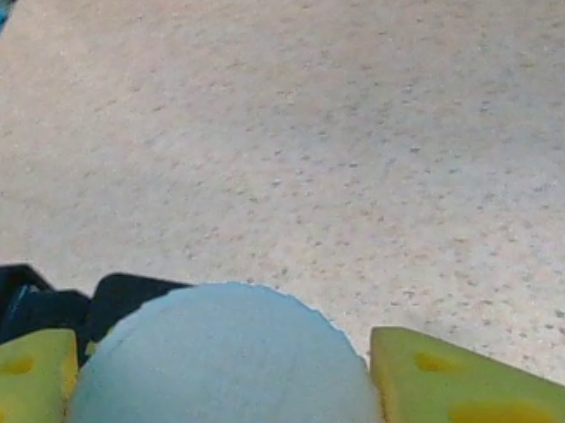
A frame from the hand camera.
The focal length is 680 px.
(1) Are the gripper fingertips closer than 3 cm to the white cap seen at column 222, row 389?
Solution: yes
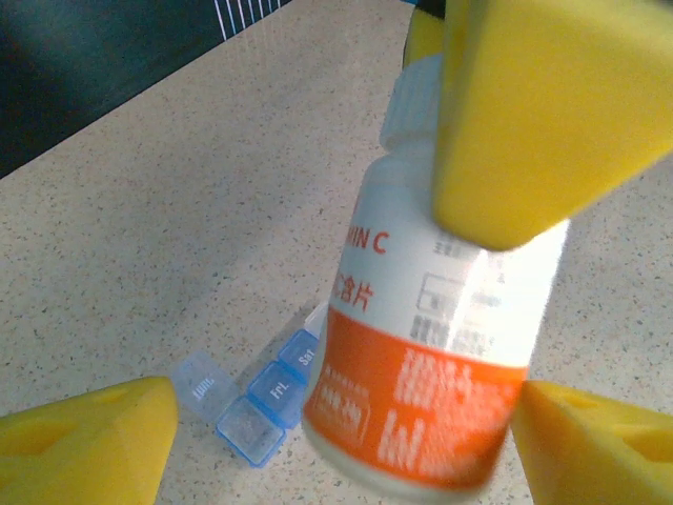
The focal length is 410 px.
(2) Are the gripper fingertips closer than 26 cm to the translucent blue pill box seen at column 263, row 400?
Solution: yes
